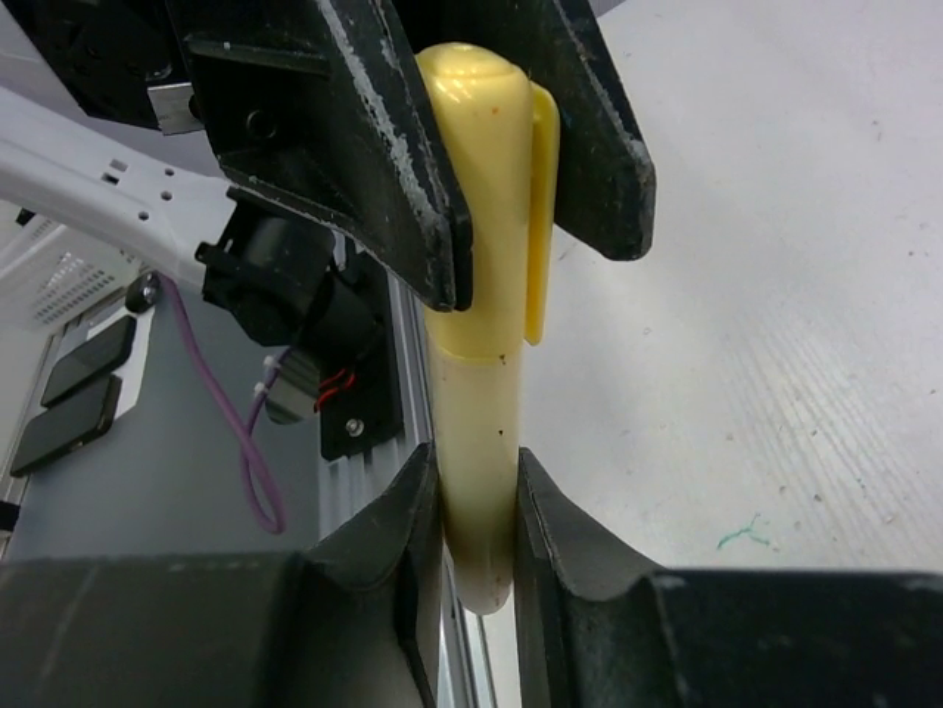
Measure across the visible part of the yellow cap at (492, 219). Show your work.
Actual size ≈ 4.1 cm
Opposite edges: (486, 50), (497, 355)
Size in pixels = √((497 − 486)² + (355 − 50)²) = 305 px
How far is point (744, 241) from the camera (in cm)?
35.9
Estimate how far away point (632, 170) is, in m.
0.066
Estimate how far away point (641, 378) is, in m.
0.350
